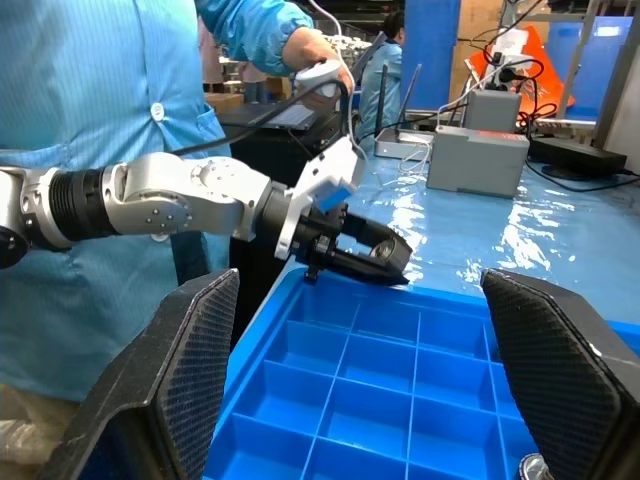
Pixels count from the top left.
Need to know the nearer one: the surface at 62,39 or the surface at 159,367.
A: the surface at 62,39
B: the surface at 159,367
B
depth from camera for the surface at 573,294
A: 0.077m
B: 0.147m
C: 0.041m
D: 0.021m
A
From the surface at 276,440, how far is the surface at 169,335?
A: 0.288m
B: 0.205m
B
Report the point-to-point distance between the surface at 62,39 and the surface at 573,294.
A: 0.292m
B: 0.418m
C: 0.856m
D: 0.598m
B
I'd like the distance from the camera to the surface at 276,440.
A: 0.845m
B: 0.242m
C: 0.130m
D: 0.452m
B
How far apart, point to point, are the surface at 159,367 and the surface at 303,59?
A: 0.195m
B: 1.037m
C: 0.594m
D: 0.340m
C
